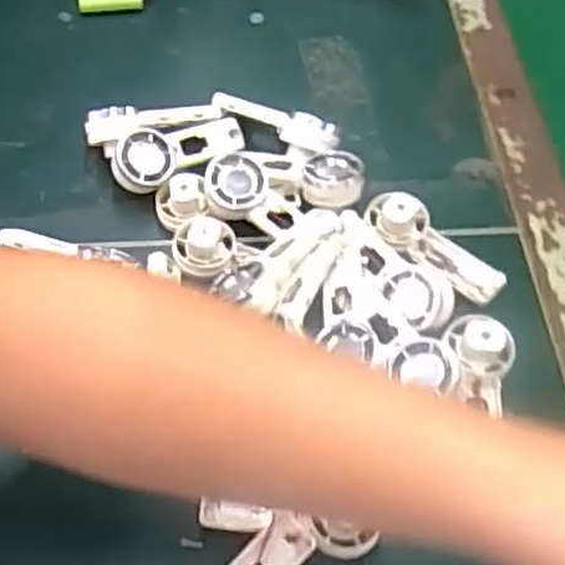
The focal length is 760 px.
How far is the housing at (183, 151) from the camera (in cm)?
51.0
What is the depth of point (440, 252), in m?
0.46
